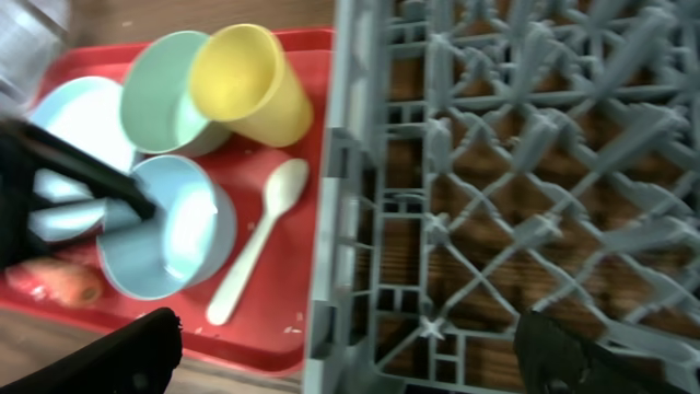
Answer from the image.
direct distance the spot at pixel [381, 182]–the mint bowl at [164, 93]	245 millimeters
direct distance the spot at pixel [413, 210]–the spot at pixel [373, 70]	108 millimeters
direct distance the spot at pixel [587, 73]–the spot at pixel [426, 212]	152 millimeters
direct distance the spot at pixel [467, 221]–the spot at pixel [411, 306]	74 millimeters
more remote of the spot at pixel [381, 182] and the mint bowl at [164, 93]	the mint bowl at [164, 93]
